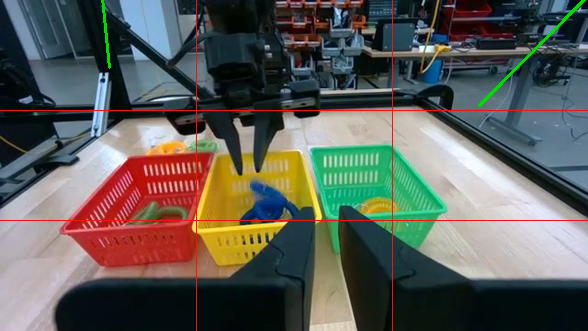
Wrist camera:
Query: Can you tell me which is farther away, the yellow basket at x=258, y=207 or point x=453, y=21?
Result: point x=453, y=21
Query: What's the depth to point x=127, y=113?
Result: approximately 27.0 inches
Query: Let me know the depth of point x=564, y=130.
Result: approximately 106.6 inches
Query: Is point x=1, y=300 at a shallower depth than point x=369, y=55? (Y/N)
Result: Y
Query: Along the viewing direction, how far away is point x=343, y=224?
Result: approximately 3.7 inches
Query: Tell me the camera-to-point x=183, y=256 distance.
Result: approximately 11.1 inches
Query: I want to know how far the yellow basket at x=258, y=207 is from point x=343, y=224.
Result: approximately 9.0 inches
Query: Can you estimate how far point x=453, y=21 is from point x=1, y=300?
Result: approximately 173.6 inches
